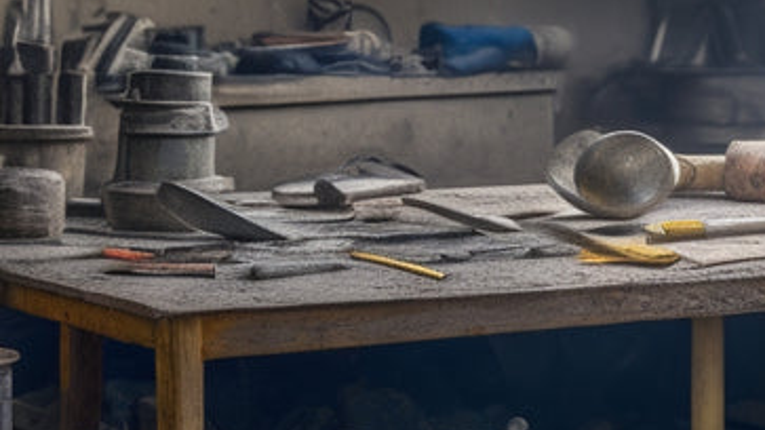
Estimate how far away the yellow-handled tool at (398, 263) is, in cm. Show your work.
Edges: (349, 252), (446, 276)
Real size parallel to the image plane ≈ 17.7 cm
Size in pixels = √((446 - 349)² + (276 - 252)²) = 100 px
Focal length ≈ 1980 px
Distance = focal length × real size / size in pixels = 1980 × 17.7 / 100 = 350.5 cm
